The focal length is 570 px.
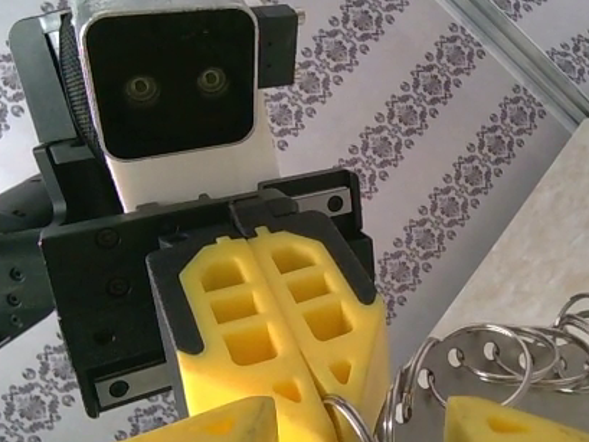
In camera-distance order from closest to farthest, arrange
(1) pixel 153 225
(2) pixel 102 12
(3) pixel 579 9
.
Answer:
1. (2) pixel 102 12
2. (1) pixel 153 225
3. (3) pixel 579 9

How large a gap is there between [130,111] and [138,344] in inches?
2.86

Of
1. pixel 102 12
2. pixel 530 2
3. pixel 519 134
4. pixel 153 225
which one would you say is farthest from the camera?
pixel 519 134

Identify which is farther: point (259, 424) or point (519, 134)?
point (519, 134)

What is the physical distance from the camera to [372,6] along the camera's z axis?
2.590ft

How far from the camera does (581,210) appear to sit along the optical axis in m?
0.626

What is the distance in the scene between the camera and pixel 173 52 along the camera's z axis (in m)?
0.146

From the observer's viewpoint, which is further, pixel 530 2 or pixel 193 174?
pixel 530 2

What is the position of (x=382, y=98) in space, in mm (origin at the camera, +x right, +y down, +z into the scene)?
(125, -174, 793)

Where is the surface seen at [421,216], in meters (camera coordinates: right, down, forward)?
(0.183, -0.006, 0.802)

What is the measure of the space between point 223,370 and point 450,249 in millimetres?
726

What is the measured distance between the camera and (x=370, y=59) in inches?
31.10

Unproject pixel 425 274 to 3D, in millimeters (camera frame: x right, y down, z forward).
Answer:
(189, 76, 801)

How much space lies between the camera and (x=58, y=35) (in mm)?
227

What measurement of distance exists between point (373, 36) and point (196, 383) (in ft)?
2.432

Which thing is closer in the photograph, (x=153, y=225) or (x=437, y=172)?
(x=153, y=225)

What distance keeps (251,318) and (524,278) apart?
57.5 centimetres

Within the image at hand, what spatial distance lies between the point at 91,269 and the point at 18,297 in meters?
0.118

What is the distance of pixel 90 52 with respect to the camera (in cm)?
13.9

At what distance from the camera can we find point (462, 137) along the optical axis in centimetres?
81.1

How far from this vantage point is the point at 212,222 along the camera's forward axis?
0.173 metres

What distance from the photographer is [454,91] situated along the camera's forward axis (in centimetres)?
80.8

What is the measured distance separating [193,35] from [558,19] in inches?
28.25
